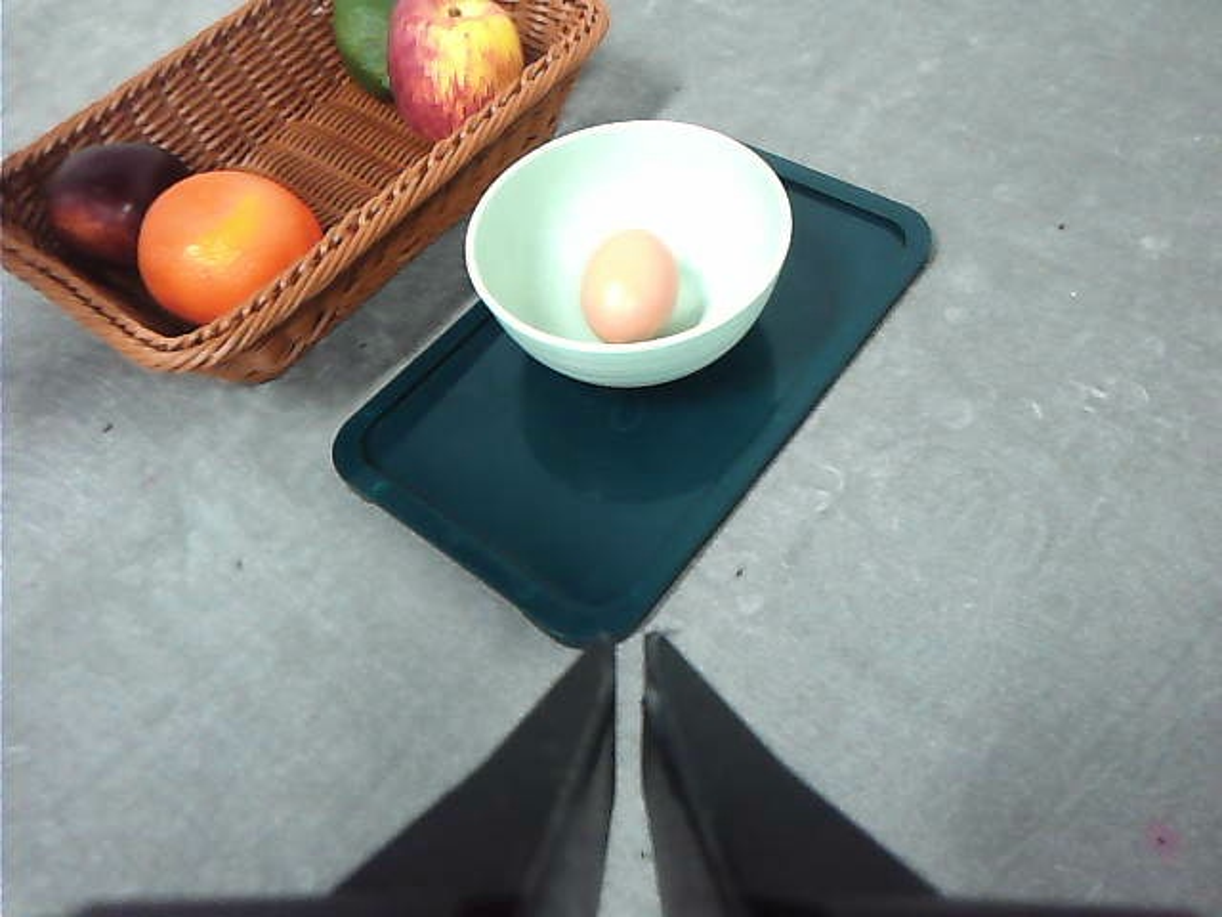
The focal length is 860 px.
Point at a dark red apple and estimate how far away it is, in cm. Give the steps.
Location: (104, 190)
Endpoints: (74, 251), (137, 144)
Span in the image = √((137 - 74)² + (251 - 144)²) = 124 px
Actual span ≈ 5.8 cm
Distance = focal length × actual span / span in the image = 860 × 5.8 / 124 = 40.2 cm
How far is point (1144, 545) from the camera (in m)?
0.325
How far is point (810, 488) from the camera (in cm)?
35.1
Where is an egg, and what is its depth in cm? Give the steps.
Location: (631, 281)
Endpoints: (581, 286), (676, 286)
Span in the image = 676 - 581 = 95 px
Actual span ≈ 4.2 cm
Distance = focal length × actual span / span in the image = 860 × 4.2 / 95 = 38.0 cm
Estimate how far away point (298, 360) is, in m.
0.413
